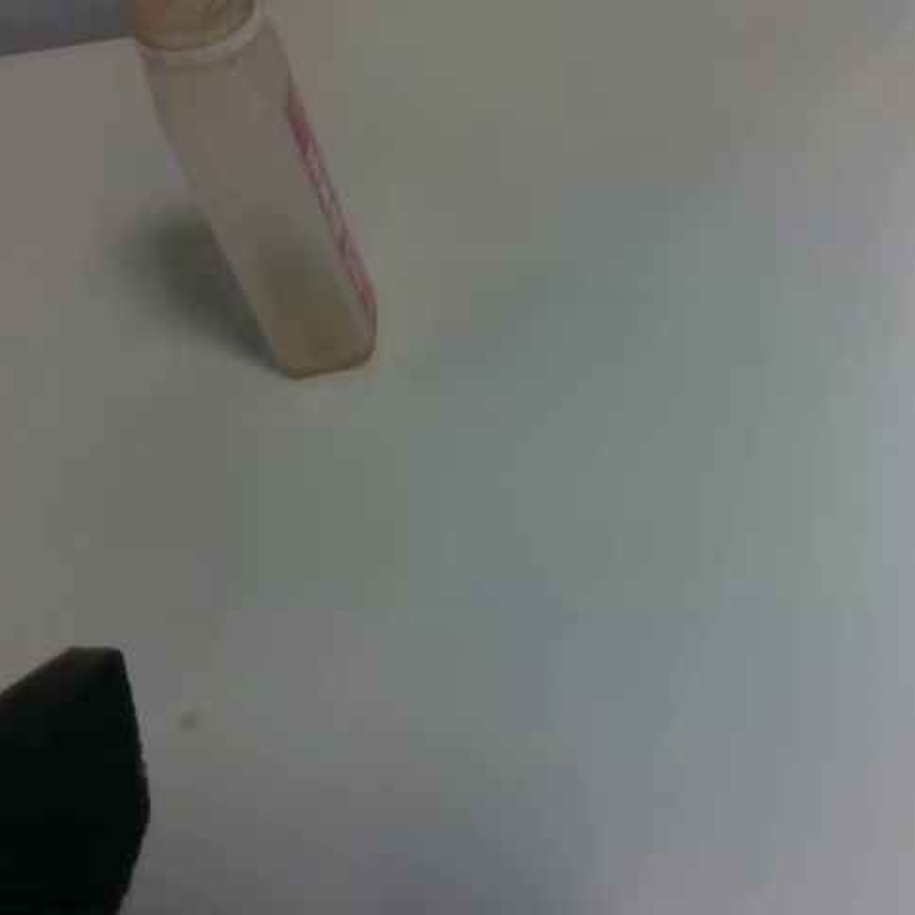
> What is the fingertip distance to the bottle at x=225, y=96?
Around 0.274 m to the bottle at x=225, y=96.
